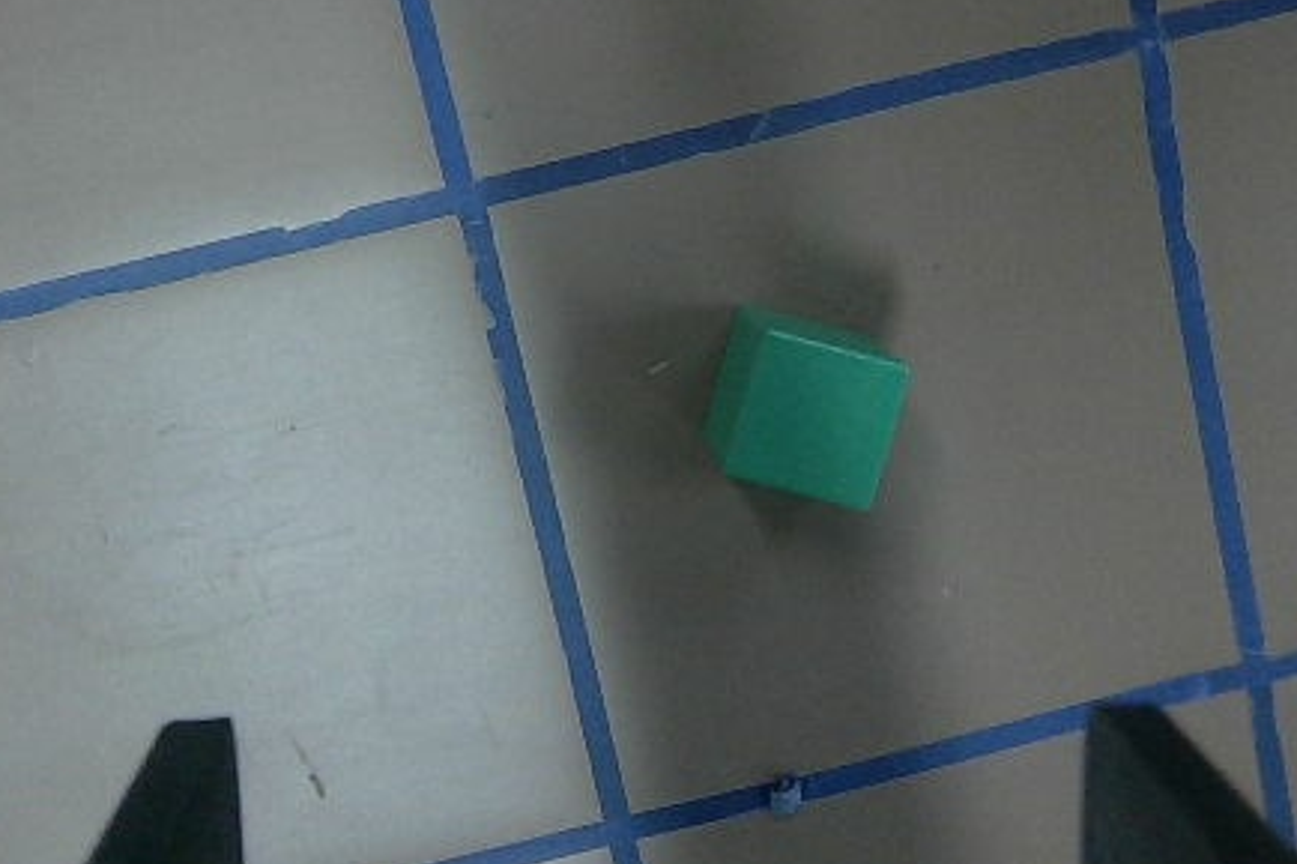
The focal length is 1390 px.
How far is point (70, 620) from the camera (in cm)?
48.8
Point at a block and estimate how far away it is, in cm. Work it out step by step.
Location: (805, 420)
Edges: (784, 489), (829, 328)
Size in pixels = √((829 − 784)² + (489 − 328)²) = 167 px
Physical size ≈ 5.4 cm
Distance = focal length × physical size / size in pixels = 1390 × 5.4 / 167 = 44.9 cm
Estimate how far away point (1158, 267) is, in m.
0.488
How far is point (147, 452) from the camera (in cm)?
48.2
